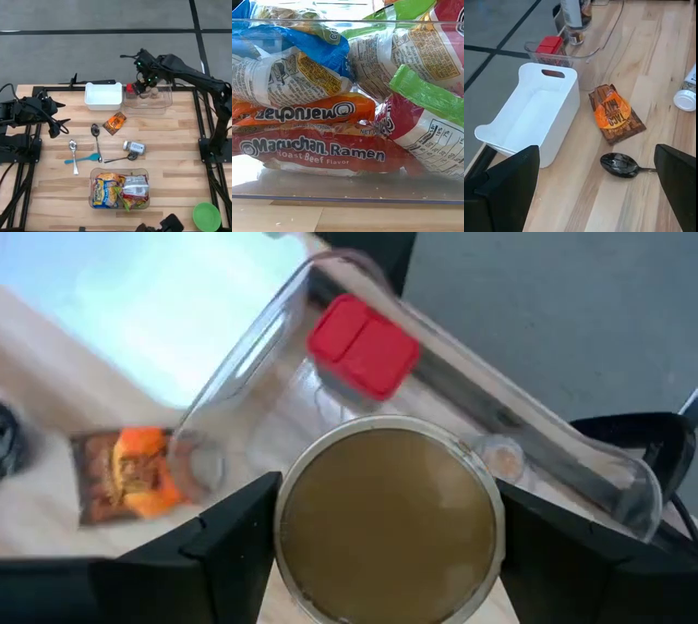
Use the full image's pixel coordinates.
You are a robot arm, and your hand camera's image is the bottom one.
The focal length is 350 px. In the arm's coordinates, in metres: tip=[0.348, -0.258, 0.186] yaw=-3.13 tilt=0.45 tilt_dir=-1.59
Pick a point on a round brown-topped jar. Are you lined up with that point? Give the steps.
Round brown-topped jar: at (387, 518)
Going straight down, the gripper lands at: (384, 490)
Offset right in the picture ≈ -0.002 m
Offset up in the picture ≈ -0.005 m
Picture right, in the arm's axes = (cos(yaw), sin(yaw)) = (cos(-3.13), sin(-3.13)) = (-1.000, -0.012)
Picture up, in the arm's axes = (-sin(yaw), cos(yaw)) = (0.012, -1.000)
Move = offset right × picture right + offset up × picture up = -0.002 × (-1.000, -0.012) + (-0.005) × (0.012, -1.000) = (0.002, 0.005) m
Target = tip + move = (0.348, -0.258) + (0.002, 0.005) = (0.350, -0.253) m
Length of the move = √(0.002² + 0.005²) = 0.005 m
Lined up (within 0.02 m)? 0.005 < 0.02, so yes
